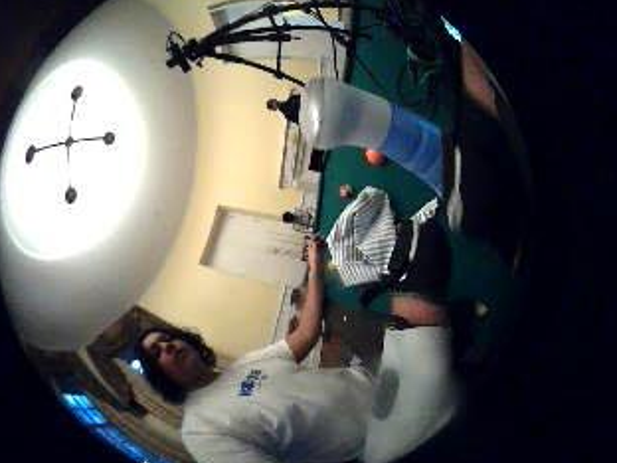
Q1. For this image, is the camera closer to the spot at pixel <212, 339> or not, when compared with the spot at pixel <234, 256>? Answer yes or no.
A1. Yes.

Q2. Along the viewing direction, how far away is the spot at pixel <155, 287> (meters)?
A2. 2.18 m.

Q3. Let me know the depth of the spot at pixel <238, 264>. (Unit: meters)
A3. 3.21 m.

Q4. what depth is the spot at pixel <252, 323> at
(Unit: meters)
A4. 2.38 m.

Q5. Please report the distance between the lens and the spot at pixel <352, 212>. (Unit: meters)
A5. 0.36 m.

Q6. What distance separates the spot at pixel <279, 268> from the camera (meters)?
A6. 3.34 m.

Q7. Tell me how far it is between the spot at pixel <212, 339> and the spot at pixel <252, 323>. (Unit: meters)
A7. 0.78 m.

